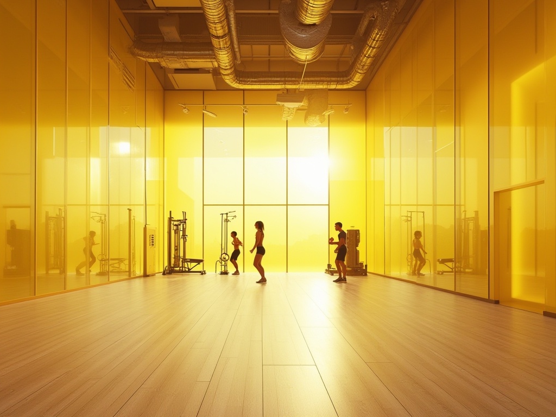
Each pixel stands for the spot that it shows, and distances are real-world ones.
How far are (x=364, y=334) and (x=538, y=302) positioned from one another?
11.7 feet

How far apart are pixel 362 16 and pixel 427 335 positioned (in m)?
7.87

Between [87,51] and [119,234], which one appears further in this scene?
[119,234]

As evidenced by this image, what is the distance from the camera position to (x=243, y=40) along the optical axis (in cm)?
1174

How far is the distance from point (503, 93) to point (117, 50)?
8.33 meters

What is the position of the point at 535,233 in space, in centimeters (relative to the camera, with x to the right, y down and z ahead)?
(346, 34, 627)

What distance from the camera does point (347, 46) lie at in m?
13.0

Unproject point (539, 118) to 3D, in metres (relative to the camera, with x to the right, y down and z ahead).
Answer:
(3.37, -1.16, 5.99)

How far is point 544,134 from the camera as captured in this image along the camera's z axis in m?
5.86

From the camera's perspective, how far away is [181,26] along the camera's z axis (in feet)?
38.4

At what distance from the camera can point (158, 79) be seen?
14.5m

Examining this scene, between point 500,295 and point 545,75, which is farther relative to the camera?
point 500,295

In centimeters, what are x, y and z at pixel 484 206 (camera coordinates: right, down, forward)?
(324, -4, 731)

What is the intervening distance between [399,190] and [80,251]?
7679 mm

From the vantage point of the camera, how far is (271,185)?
49.1ft

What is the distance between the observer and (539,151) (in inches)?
236

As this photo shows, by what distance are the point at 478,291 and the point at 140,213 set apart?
340 inches

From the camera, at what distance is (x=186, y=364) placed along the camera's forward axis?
121 inches

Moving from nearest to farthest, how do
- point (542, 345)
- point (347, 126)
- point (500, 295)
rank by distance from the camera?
point (542, 345) → point (500, 295) → point (347, 126)

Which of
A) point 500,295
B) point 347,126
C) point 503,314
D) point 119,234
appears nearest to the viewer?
point 503,314

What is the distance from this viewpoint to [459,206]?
8.14 m

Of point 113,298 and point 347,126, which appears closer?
point 113,298

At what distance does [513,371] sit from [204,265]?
12.2 metres
